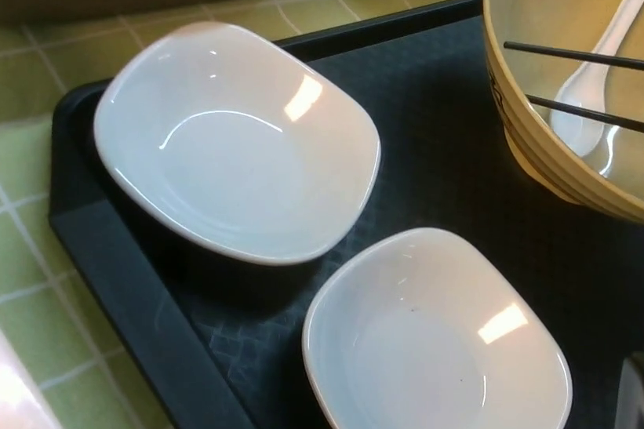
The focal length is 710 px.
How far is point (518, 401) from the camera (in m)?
0.344
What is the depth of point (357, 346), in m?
0.333
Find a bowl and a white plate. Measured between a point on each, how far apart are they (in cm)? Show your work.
Bowl: pixel (239, 143), depth: about 36.2 cm
White plate: pixel (434, 362), depth: about 35.1 cm
Offset in the image plane: about 14.9 cm
Depth offset = 36.2 - 35.1 = 1.1 cm
Total distance = sqrt(offset in the image plane^2 + depth offset^2) = sqrt(14.9^2 + 1.1^2) = 14.9 cm
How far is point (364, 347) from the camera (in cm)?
33.6
